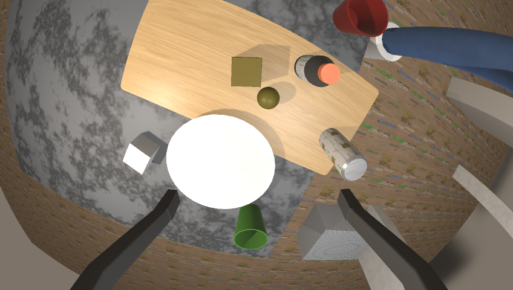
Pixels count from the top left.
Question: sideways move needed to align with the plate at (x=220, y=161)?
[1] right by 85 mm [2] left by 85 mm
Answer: 2

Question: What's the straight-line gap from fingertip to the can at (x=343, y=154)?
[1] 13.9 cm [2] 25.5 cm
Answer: 2

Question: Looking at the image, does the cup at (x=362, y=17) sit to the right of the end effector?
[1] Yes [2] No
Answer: 1

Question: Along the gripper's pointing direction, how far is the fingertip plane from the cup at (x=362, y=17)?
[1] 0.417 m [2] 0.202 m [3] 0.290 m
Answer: 3

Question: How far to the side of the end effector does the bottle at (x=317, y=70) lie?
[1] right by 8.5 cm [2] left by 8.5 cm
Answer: 1

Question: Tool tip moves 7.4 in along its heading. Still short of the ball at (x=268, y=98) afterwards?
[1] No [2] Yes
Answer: 2

